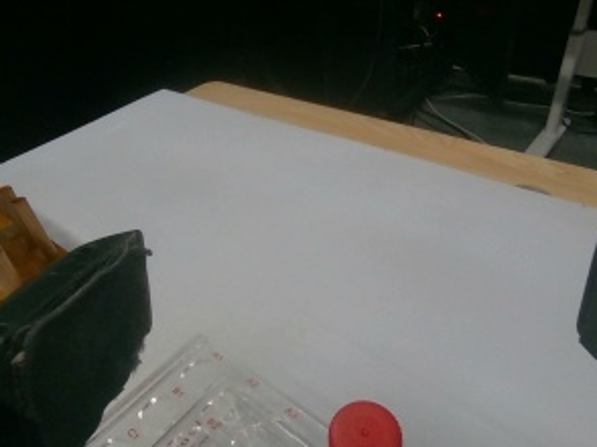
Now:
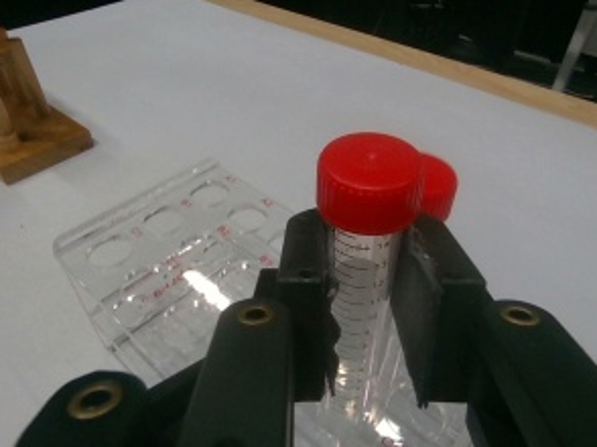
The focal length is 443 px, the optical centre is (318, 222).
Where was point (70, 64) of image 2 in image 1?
[74, 187]
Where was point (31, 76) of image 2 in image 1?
[36, 226]
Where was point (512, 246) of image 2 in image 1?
[504, 360]
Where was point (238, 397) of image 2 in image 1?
on the gripper
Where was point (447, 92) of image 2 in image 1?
[432, 178]
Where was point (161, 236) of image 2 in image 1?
[156, 435]
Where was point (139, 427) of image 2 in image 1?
on the gripper
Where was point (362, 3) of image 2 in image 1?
[352, 53]
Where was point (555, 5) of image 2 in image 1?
[542, 28]
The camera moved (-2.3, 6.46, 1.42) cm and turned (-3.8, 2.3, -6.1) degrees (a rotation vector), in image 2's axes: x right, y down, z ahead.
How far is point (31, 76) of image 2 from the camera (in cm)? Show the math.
Match in image 1: (36, 226)
Lens distortion: small
Without the rotation = (36, 226) rotated by (3.8, -2.3, 6.1) degrees = (12, 164)
Disparity in y = 164 - 76 = 88 px
Pixels from centre = 164 - 222 = -58 px
Depth = (focal length * move down - pixels from centre * move ahead) / disparity = (443 * 6.46 - (-58) * 1.42) / 88 = (2861.78 - (-82.36)) / 88 = 2944.14 / 88 = 33.5 cm
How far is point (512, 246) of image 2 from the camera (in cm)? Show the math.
Match in image 1: (504, 360)
Lens distortion: small
Without the rotation = (504, 360) rotated by (3.8, -2.3, 6.1) degrees = (467, 344)
Disparity in y = 344 - 246 = 98 px
Pixels from centre = 344 - 222 = 122 px
Depth = (focal length * move down - pixels from centre * move ahead) / disparity = (443 * 6.46 - 122 * 1.42) / 98 = (2861.78 - 173.24) / 98 = 2688.54 / 98 = 27.4 cm
